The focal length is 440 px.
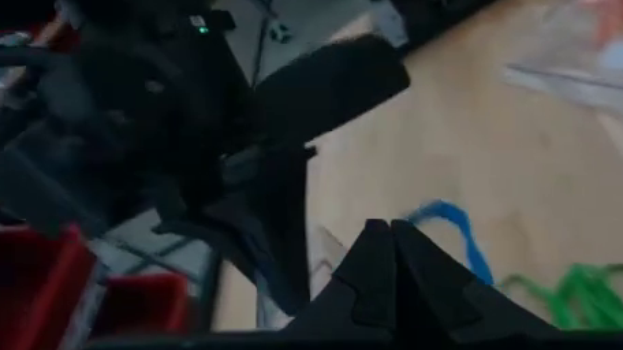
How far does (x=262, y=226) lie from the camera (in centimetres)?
19.4

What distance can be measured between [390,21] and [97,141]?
50.4 cm

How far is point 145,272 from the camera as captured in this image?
1396mm

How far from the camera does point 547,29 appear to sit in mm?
435

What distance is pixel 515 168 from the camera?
0.373 meters

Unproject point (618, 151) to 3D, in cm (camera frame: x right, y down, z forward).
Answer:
(23.7, -1.8, 31.7)

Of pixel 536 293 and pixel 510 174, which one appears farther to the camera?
pixel 510 174

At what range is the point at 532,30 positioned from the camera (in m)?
0.448

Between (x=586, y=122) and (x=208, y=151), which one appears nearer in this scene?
(x=208, y=151)

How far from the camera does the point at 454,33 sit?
1.771 ft

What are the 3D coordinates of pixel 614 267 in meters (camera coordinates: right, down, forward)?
(0.204, 0.063, 0.278)

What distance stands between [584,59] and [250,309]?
0.437 metres

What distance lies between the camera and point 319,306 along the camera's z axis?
0.066m

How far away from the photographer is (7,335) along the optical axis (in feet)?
3.793

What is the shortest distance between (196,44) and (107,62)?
0.125 ft

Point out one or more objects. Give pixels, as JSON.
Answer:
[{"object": "blue band", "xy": [443, 220]}]

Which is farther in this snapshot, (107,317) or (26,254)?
(107,317)

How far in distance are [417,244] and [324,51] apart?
0.083 metres
